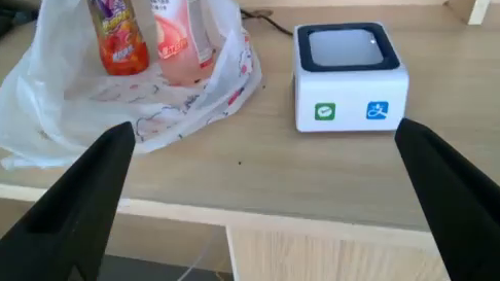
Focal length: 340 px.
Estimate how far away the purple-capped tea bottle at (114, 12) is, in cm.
41.5
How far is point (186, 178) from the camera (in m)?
0.299
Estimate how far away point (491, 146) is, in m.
0.308
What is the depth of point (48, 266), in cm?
6.6
